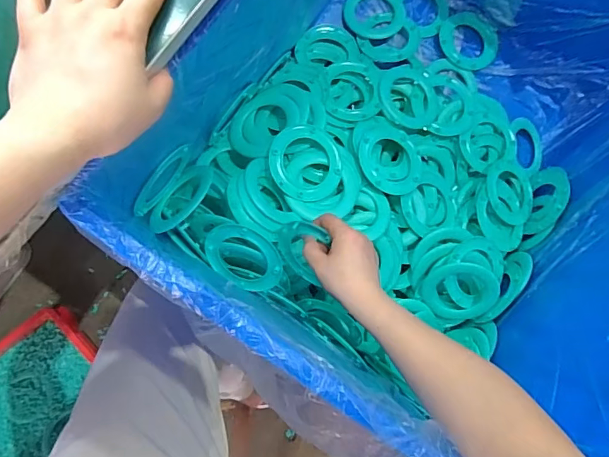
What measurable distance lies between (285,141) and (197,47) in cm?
24.6

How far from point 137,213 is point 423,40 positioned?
583mm

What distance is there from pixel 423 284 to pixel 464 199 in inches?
6.24

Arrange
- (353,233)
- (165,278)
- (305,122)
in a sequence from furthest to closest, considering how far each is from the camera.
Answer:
(305,122)
(353,233)
(165,278)

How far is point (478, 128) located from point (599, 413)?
1.483 ft

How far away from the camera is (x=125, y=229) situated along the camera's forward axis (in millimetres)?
351

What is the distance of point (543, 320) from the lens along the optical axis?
23.75 inches

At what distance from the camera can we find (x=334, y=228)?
502 millimetres

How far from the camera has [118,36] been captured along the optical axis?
26.7cm

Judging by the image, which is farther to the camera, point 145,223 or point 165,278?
point 145,223

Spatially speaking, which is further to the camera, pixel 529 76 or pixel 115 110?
pixel 529 76

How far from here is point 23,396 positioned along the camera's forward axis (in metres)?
0.91

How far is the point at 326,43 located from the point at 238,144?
0.25 meters

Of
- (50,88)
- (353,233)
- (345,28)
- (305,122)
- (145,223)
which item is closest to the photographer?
(50,88)

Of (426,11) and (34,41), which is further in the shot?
(426,11)

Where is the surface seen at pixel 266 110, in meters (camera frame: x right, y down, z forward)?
(-0.059, -0.178, 0.672)

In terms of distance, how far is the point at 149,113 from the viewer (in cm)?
29.1

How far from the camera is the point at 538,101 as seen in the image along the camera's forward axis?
2.703ft

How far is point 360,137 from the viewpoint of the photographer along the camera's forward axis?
66.3cm

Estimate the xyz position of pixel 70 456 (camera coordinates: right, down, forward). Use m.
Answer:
(-0.219, 0.211, 0.419)

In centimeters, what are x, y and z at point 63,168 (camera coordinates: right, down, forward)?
(-13.8, -3.4, 25.1)

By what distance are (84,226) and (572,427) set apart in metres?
0.49

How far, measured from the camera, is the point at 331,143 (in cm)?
63.6
